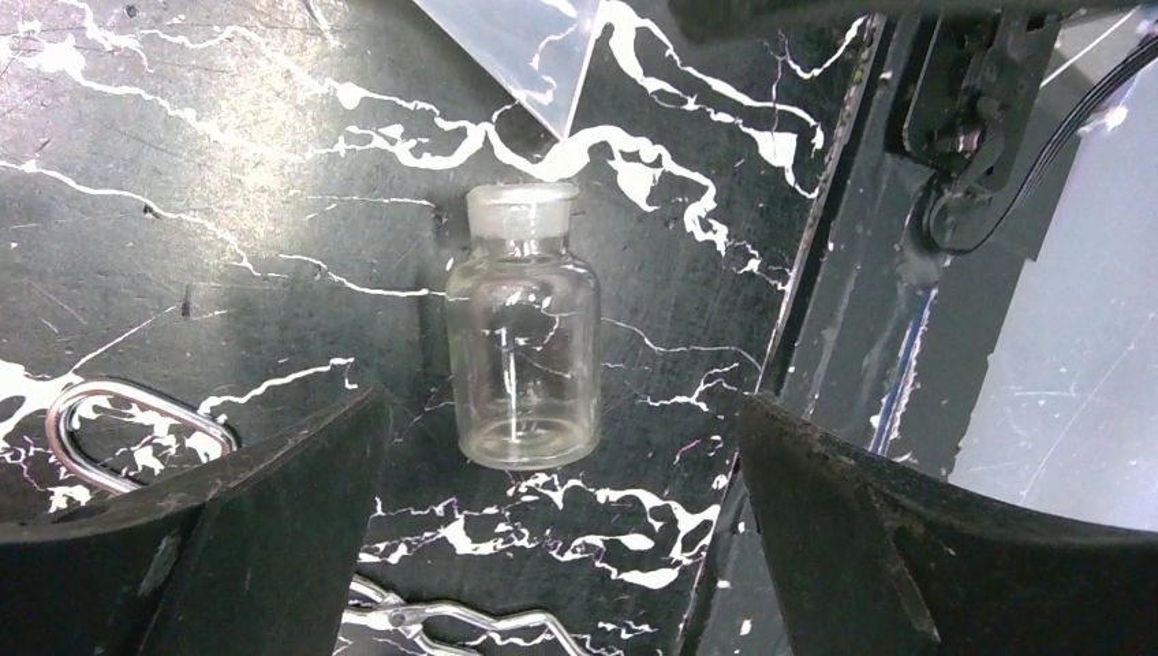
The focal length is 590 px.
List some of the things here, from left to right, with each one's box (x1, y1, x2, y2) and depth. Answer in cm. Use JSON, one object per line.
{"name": "metal crucible tongs", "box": [45, 379, 587, 656], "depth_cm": 20.1}
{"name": "clear glass bottle", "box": [447, 183, 601, 470], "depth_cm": 16.6}

